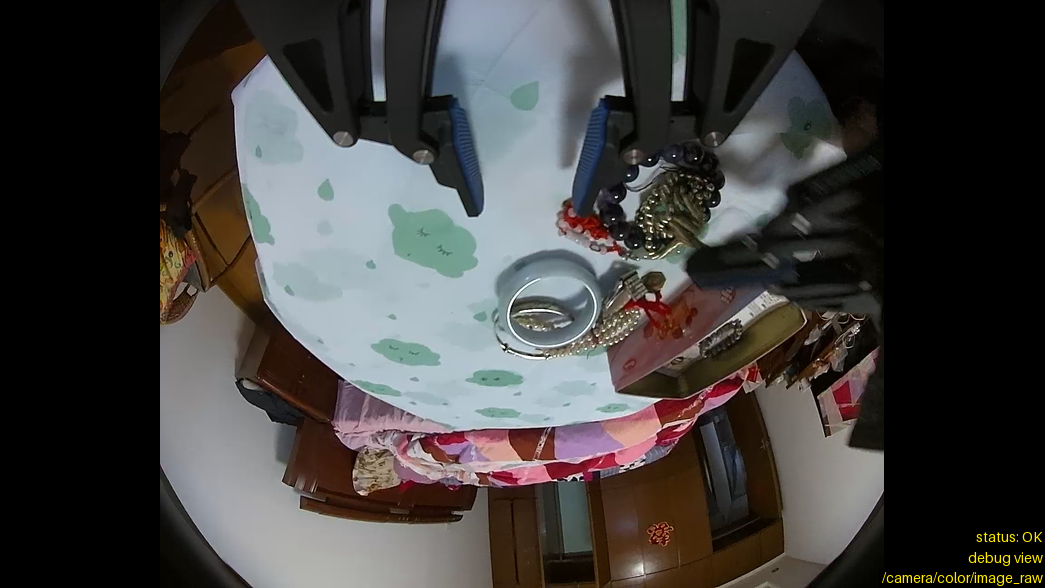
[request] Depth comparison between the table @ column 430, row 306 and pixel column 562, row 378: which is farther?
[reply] pixel column 562, row 378
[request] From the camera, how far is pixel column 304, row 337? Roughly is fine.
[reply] 22 cm
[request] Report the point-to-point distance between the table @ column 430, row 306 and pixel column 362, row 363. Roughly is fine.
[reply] 14 cm
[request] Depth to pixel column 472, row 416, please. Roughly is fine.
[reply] 39 cm
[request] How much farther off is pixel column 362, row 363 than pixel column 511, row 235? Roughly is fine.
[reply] 9 cm
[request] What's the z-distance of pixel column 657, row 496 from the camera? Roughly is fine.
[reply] 215 cm
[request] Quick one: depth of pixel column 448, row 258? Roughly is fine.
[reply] 17 cm
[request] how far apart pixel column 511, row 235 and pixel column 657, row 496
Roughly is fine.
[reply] 348 cm
